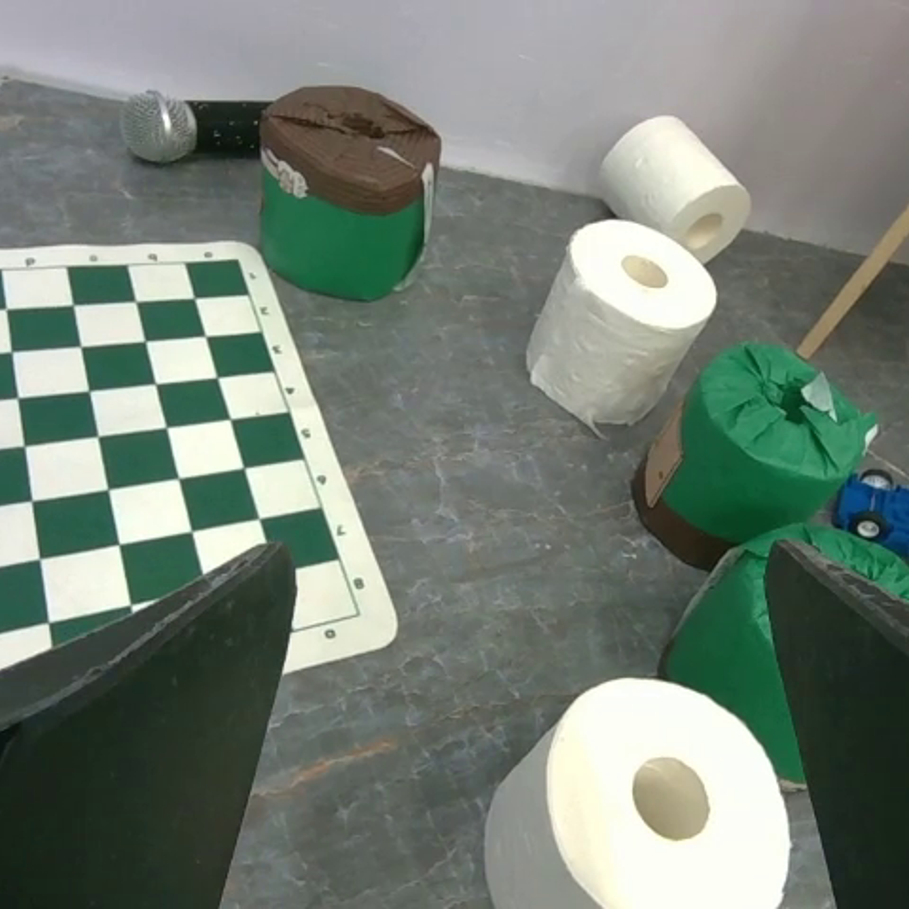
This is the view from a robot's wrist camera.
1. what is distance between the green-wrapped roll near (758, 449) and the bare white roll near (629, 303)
about 13.6 cm
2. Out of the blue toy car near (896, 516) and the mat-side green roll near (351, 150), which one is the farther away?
the blue toy car
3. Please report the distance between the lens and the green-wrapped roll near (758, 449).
about 47.9 cm
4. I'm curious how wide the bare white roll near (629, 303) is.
about 10.1 cm
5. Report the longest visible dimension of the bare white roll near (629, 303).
about 14.5 cm
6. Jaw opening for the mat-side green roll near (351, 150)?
about 11.6 cm
